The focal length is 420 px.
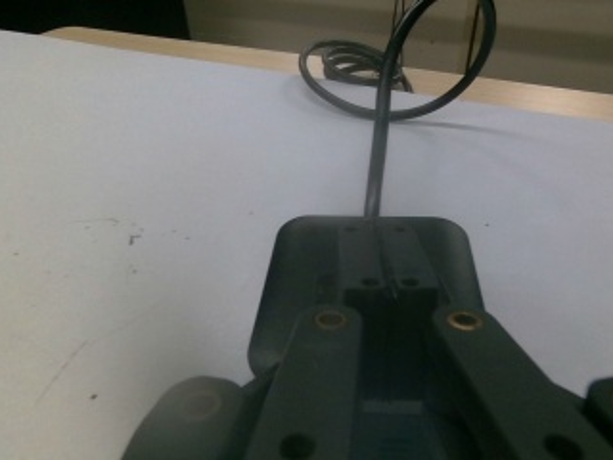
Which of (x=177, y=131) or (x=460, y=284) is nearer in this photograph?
(x=460, y=284)

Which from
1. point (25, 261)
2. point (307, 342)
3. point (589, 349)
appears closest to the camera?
point (307, 342)

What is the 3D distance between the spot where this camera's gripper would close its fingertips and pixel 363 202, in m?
0.122

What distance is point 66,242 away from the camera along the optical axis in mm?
227

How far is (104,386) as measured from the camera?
163 millimetres

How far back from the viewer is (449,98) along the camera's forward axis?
0.910ft

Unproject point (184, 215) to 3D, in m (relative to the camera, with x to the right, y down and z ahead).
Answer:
(-0.067, -0.008, 0.235)

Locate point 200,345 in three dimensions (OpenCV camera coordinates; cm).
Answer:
(-4.3, 4.7, 17.2)

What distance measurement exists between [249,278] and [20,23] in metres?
0.986

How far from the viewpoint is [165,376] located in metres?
0.163

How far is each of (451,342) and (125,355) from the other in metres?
0.147

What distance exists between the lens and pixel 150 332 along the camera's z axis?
0.179 metres

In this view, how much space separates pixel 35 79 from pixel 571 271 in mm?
460

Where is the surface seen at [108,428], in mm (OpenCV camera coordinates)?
(-69, 70, 150)

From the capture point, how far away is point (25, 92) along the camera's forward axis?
38.0 cm

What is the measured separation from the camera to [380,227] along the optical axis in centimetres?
10.7

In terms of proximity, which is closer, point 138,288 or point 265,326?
point 265,326

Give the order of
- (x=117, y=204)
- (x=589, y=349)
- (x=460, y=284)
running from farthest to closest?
(x=117, y=204), (x=589, y=349), (x=460, y=284)

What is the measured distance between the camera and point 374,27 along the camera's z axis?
51.55 inches

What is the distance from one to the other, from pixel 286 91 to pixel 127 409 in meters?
0.267

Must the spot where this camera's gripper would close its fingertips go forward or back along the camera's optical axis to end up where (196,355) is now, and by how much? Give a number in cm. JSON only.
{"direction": "forward", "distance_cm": 5.7}

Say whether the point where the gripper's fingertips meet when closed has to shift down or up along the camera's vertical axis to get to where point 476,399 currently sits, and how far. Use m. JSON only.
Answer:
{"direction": "down", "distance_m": 0.016}

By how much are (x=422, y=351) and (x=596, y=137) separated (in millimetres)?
266

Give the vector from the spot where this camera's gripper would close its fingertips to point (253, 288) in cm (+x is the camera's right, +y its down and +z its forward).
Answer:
(-4.0, 2.0, 8.0)

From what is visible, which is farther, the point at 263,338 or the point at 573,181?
the point at 573,181

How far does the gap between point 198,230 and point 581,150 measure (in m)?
0.239

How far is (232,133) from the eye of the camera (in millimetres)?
299
